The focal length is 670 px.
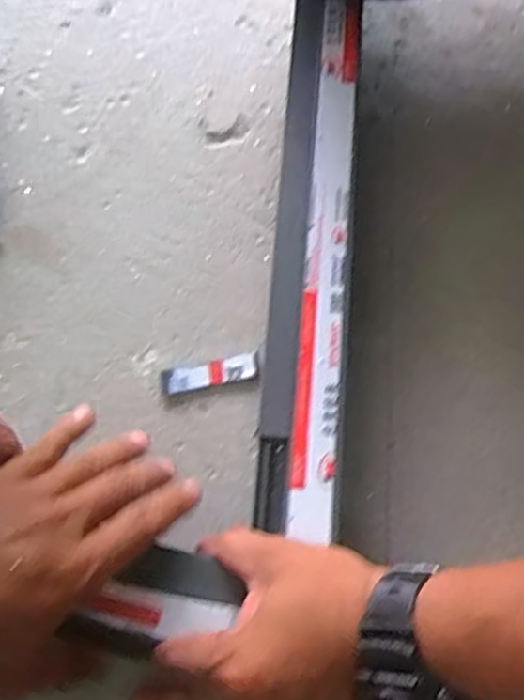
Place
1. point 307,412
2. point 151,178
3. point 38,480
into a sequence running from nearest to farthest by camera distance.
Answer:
point 38,480
point 307,412
point 151,178

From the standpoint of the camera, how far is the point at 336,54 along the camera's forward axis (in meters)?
0.477

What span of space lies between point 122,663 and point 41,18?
49.3 cm

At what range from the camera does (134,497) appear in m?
0.362

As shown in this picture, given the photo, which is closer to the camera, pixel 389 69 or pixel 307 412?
pixel 307 412

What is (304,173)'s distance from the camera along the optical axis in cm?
44.5

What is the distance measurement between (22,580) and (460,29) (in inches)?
20.72

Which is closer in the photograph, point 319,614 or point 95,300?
point 319,614

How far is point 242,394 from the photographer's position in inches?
17.96

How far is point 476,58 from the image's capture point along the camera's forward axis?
0.550 metres

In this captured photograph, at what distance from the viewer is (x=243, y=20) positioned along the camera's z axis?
0.556 m

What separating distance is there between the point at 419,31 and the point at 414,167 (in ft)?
0.418

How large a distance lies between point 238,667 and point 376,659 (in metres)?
0.062

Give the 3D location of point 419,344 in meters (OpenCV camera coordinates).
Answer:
(0.112, -0.004, 0.476)

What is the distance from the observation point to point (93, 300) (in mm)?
476

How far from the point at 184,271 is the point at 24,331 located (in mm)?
119

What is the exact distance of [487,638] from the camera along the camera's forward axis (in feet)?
0.849

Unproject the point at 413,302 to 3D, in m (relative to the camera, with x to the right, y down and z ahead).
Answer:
(0.110, -0.035, 0.486)

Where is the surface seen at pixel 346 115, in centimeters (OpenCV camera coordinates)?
(5.8, -16.1, 46.2)

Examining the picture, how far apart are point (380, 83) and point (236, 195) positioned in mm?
156

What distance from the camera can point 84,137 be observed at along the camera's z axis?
517mm

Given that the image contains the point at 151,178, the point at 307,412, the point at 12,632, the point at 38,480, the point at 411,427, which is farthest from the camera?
the point at 151,178
